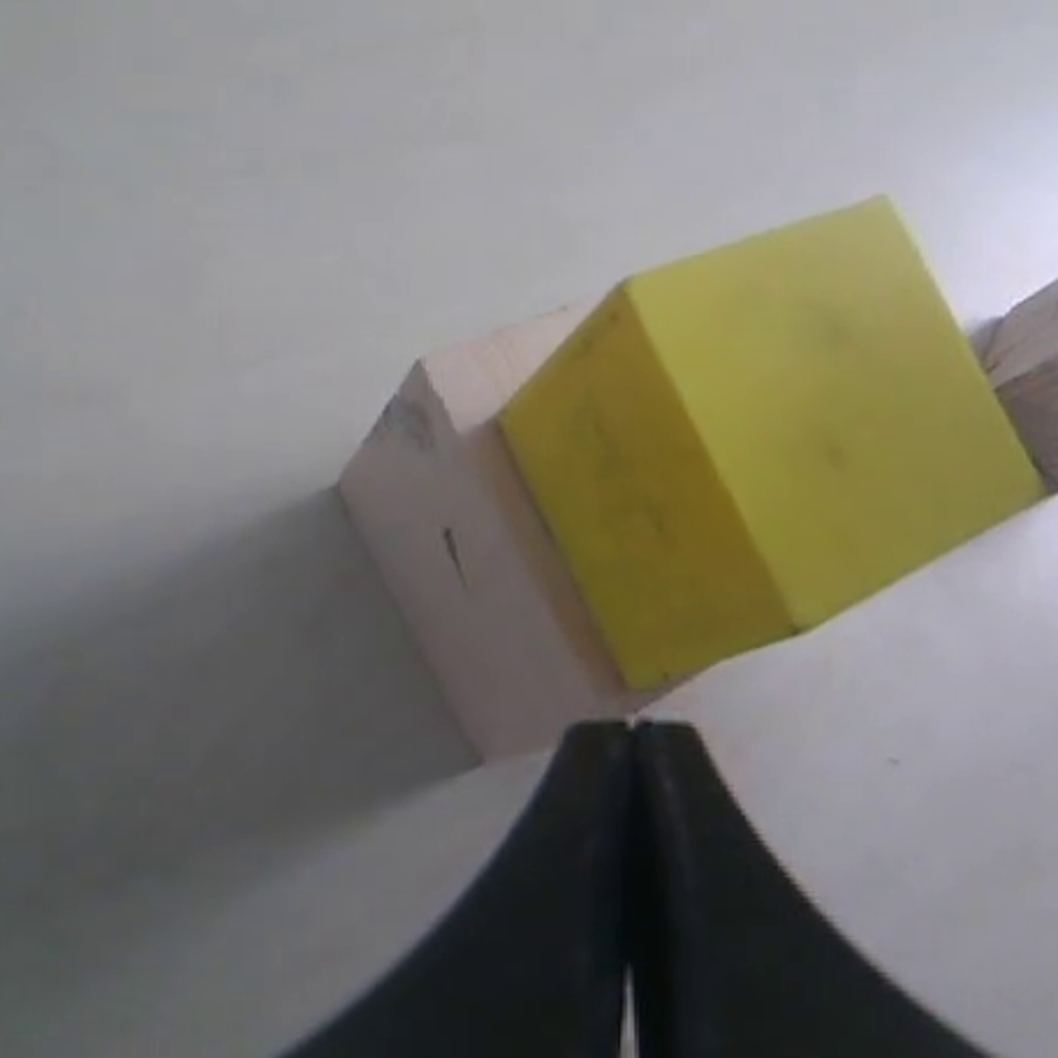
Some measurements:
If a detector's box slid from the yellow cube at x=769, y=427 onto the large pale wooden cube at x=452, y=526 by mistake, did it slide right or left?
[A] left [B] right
A
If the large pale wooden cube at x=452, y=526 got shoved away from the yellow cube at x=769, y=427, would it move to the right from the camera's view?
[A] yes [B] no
B
